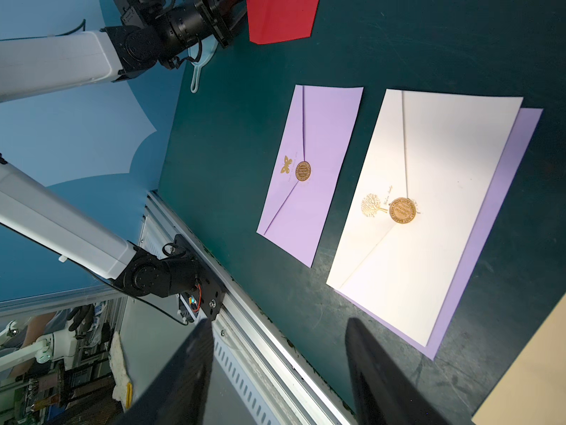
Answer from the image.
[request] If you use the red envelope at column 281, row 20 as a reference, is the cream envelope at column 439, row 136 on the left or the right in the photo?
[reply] right
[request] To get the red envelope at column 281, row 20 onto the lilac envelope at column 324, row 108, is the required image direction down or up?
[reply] down
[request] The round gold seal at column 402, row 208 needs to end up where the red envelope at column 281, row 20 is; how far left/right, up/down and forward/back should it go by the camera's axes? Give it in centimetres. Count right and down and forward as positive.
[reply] -12.2, -27.6, +13.2
